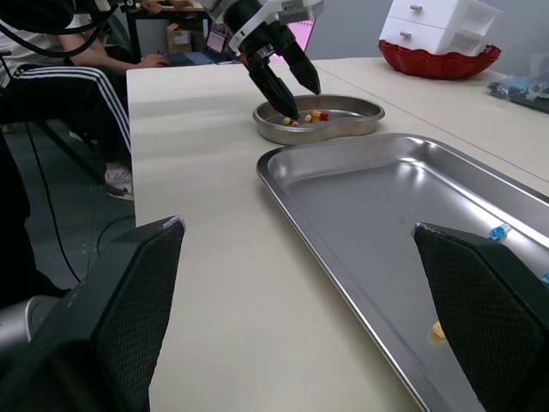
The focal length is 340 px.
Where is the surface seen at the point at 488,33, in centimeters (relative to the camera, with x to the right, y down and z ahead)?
(43.6, -35.2, 66.6)

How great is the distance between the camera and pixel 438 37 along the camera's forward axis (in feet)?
2.079

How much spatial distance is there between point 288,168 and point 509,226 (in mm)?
203

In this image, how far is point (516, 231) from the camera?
10.96 inches

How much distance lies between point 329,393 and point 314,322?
0.139ft

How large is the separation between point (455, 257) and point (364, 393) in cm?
11.7

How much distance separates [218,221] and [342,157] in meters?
0.158

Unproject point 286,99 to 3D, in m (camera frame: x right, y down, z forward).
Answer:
(0.015, -0.131, 0.408)

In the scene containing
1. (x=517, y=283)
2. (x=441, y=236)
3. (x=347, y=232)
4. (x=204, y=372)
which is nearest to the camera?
(x=517, y=283)

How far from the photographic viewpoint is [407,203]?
0.309 metres

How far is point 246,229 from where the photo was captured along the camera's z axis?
272 mm

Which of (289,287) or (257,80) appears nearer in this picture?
(289,287)

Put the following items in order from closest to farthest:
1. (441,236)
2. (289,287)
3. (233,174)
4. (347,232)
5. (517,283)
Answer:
(517,283) < (441,236) < (289,287) < (347,232) < (233,174)

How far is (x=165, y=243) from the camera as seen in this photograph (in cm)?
8.6

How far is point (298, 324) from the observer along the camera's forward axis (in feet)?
0.653

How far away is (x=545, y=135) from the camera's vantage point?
0.459 metres

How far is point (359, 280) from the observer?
0.230 m

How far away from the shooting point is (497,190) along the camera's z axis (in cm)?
30.0

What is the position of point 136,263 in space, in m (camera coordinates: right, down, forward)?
(-0.028, 0.011, 0.068)

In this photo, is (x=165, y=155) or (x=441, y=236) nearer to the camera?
(x=441, y=236)

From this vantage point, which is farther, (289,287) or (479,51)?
(479,51)

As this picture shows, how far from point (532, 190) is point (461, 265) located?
271 mm

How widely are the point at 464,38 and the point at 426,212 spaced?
0.542 m
